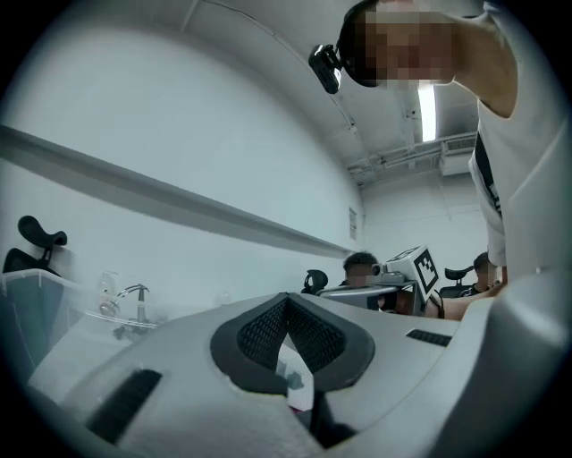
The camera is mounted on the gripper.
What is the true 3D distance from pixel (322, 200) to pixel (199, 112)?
Somewhere around 1.4 metres.

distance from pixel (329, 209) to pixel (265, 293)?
About 1.2 metres.

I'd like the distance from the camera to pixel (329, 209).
Close to 1.6 metres.

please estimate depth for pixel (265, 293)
It's roughly 1.0 metres from the lens.

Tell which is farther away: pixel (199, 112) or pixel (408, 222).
Pixel (408, 222), I'd say.

